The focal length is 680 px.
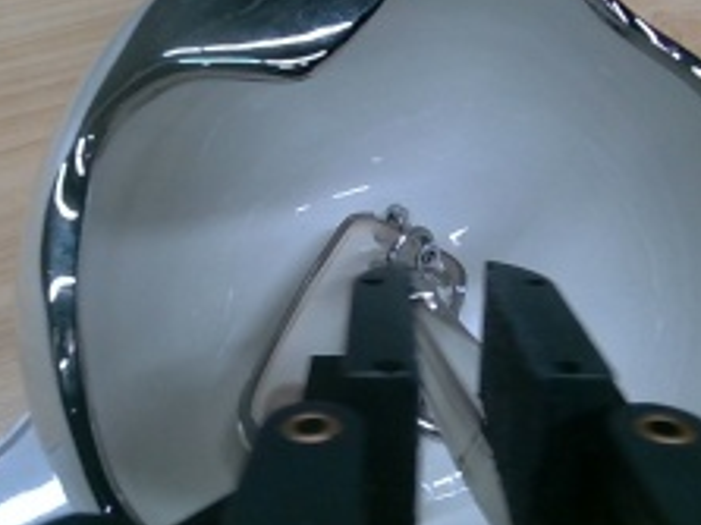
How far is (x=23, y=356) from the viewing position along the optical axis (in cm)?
19.6

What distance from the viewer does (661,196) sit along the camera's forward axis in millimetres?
145

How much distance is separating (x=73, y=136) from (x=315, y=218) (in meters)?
0.07

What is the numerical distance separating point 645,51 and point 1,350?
0.18m

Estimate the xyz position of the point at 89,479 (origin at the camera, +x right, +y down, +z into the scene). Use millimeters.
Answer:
(-30, 25, 80)

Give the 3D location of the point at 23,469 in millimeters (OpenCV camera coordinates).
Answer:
(-78, 50, 165)

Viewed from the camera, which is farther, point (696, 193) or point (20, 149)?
point (20, 149)

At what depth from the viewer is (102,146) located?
0.09 meters

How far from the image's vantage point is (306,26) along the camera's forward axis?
0.09 m

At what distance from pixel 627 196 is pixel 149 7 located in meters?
0.11

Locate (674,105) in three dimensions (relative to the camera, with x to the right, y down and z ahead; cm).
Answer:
(6.5, -3.1, 13.4)

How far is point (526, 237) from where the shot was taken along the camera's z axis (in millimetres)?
174

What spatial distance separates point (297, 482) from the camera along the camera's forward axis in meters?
0.06

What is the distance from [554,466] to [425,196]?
0.327 ft

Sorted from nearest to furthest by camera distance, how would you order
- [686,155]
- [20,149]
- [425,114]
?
[686,155] < [425,114] < [20,149]

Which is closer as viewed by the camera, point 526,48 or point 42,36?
point 526,48

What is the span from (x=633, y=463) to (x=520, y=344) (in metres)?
0.02

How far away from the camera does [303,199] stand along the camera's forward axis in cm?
15.7

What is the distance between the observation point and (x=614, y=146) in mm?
151

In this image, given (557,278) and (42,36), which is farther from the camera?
(42,36)

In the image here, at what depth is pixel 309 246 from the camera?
15.9cm

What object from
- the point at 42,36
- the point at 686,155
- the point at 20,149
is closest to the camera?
the point at 686,155

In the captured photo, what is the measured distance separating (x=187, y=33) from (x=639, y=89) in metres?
0.09
